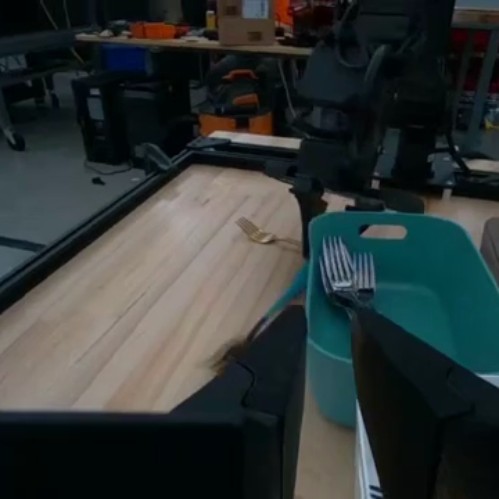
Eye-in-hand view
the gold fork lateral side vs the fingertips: left
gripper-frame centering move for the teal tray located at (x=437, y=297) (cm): 13.3 to the right, 14.0 down
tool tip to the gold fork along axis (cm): 43.1
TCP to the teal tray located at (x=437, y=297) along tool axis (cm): 31.3
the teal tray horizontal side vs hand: right
